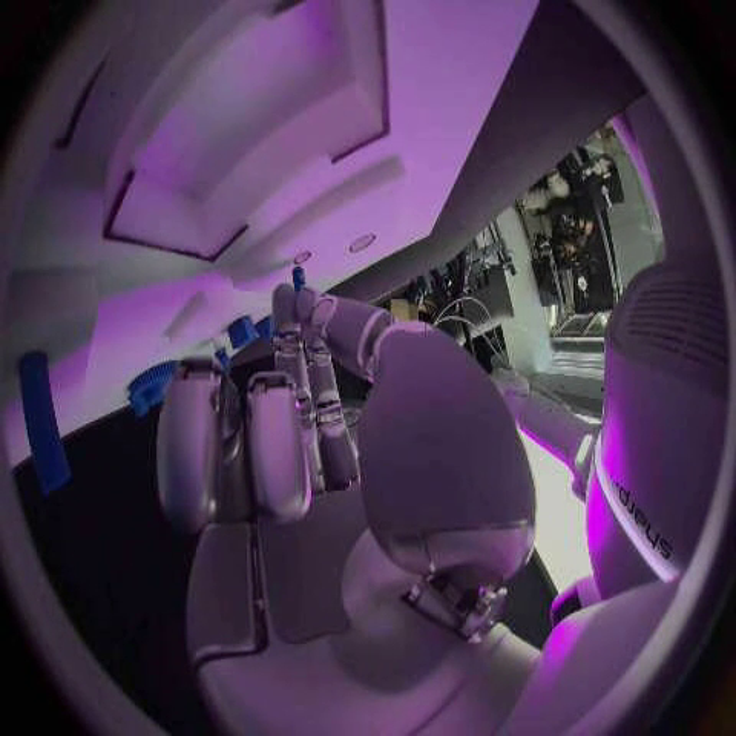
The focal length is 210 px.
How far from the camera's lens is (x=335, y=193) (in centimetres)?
8.8

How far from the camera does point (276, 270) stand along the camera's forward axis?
0.12m

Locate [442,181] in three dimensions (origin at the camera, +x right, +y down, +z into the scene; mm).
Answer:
(56, -106, 118)

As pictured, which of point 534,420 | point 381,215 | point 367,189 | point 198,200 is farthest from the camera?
point 534,420

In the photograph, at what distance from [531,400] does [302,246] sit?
549mm

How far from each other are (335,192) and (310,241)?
3.0 centimetres

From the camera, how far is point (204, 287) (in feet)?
0.31

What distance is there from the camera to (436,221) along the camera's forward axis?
198mm

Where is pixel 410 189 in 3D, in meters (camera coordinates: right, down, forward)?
(0.030, -0.091, 0.112)

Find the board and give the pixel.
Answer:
(445, 92)

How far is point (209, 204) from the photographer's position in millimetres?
38

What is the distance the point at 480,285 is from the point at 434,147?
5.427ft

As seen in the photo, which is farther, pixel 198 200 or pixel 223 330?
pixel 223 330

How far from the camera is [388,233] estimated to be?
16.6cm

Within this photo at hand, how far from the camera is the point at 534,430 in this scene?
38.7 centimetres

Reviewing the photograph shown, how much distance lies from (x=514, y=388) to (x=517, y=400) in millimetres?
26

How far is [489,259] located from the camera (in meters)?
1.34

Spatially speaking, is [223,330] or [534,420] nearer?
[223,330]
